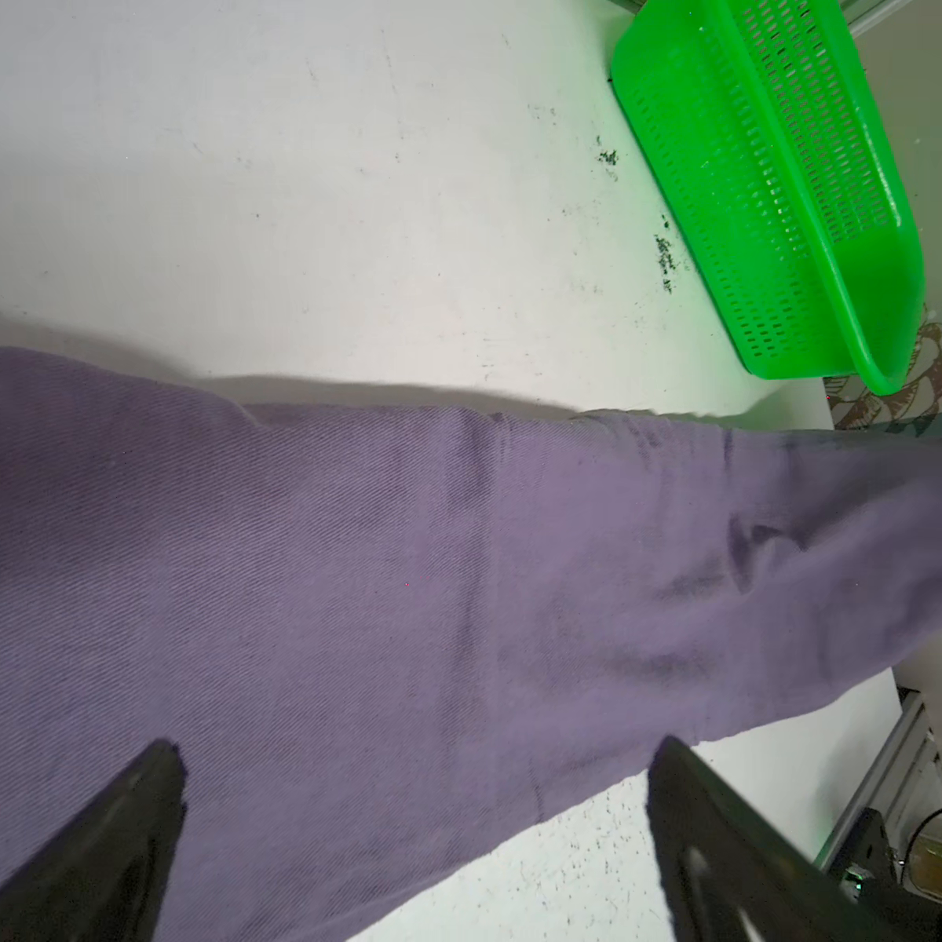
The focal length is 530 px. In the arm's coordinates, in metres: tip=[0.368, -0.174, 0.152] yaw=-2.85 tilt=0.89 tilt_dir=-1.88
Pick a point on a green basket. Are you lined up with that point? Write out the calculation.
Green basket: pixel (742, 89)
Going straight down, the gripper lands at: (228, 680)
Error right in the picture ≈ 0.293 m
Error up in the picture ≈ 0.335 m
Picture right, in the arm's axes = (cos(yaw), sin(yaw)) = (cos(-2.85), sin(-2.85)) = (-0.958, -0.287)
Picture up, in the arm's axes = (-sin(yaw), cos(yaw)) = (0.287, -0.958)
Move = error right × picture right + error up × picture up = 0.293 × (-0.958, -0.287) + 0.335 × (0.287, -0.958) = (-0.185, -0.405) m
Target = tip + move = (0.368, -0.174) + (-0.185, -0.405) = (0.183, -0.579) m
Length of the move = √((-0.185)² + (-0.405)²) = 0.445 m
Lined up (within 0.02 m)? 0.445 ≥ 0.02, so no
